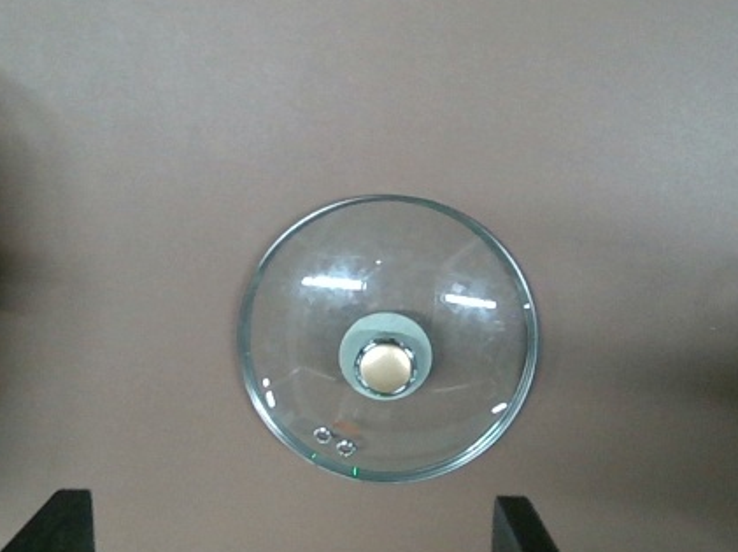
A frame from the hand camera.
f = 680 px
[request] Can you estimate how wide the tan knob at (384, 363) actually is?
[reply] About 3.9 centimetres
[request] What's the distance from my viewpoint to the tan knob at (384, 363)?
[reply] About 48.8 centimetres
